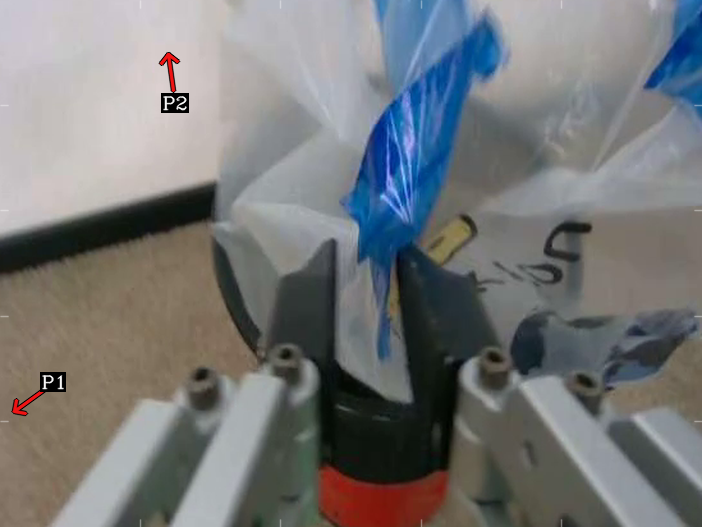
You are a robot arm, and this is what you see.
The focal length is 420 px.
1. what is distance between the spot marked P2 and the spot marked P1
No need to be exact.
361 mm
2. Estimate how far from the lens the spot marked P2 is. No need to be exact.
474 mm
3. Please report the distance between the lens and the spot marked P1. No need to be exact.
466 mm
